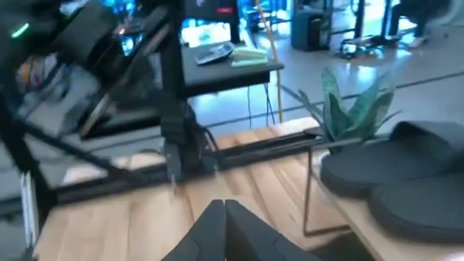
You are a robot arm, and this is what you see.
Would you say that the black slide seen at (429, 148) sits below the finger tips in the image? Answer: no
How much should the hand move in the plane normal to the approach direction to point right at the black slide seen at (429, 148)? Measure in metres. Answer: right 0.281 m; down 0.057 m
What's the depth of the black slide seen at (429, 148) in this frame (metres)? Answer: 0.361 m
